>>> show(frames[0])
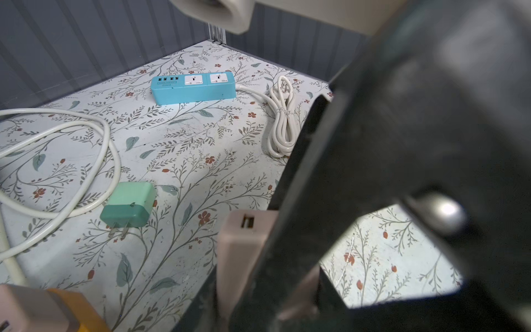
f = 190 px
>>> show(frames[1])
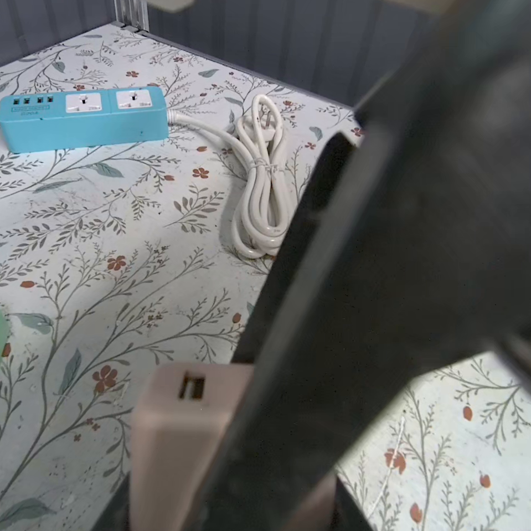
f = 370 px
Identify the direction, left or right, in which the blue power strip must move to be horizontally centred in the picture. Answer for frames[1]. right
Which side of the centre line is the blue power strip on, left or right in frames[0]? left
